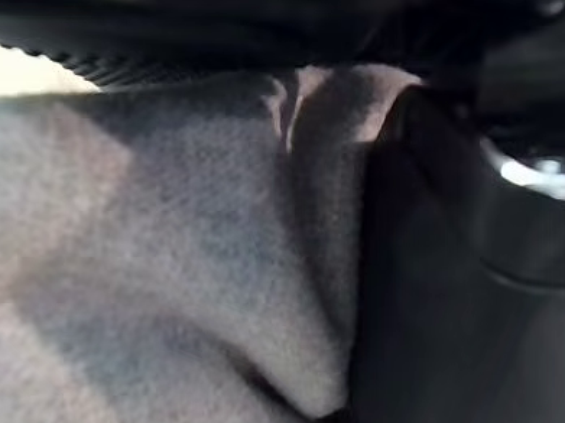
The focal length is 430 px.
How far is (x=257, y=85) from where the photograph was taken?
62 mm

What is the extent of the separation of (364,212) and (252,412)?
3.7 cm

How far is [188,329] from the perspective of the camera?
61mm

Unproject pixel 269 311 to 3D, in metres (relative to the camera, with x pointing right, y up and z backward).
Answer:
(-0.002, -0.014, -0.061)

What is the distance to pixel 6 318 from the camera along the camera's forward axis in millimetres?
51

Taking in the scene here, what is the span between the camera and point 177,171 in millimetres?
56

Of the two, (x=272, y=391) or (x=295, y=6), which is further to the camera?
(x=272, y=391)

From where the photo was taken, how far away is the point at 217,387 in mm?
65

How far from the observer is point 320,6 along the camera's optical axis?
0.050 metres

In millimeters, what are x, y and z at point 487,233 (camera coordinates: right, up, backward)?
(22, -2, -48)

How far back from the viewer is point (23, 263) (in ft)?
0.166

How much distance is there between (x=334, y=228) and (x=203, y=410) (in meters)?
0.033

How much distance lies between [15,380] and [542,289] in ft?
0.202

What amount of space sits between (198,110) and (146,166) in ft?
0.034

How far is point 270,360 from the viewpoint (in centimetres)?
6.5

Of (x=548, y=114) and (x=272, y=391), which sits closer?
(x=548, y=114)

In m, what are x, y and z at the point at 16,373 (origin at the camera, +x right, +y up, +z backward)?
(-0.032, -0.020, -0.051)

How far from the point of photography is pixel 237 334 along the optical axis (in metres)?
0.062

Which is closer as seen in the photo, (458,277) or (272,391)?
(458,277)
